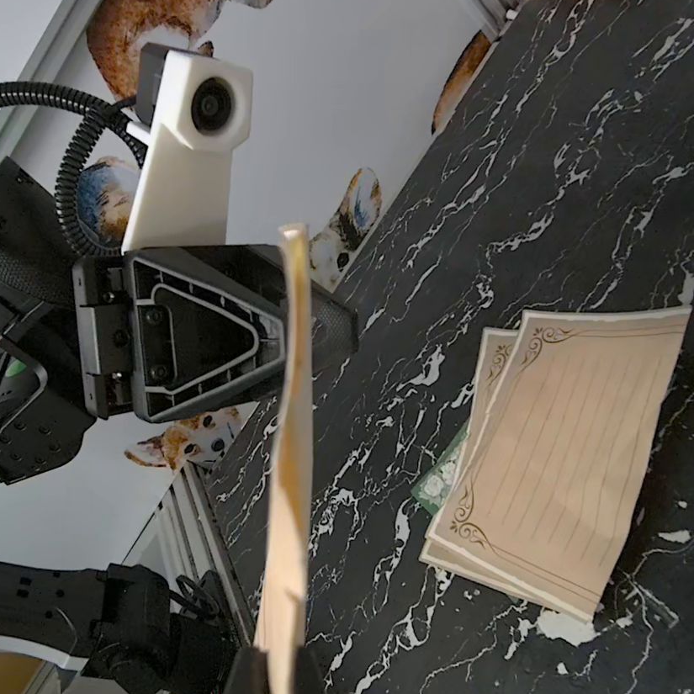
the tan ruled stationery paper at pixel (536, 511) aperture needed - 12.0 cm.
the tan ruled stationery paper at pixel (536, 511) span - 18.4 cm.
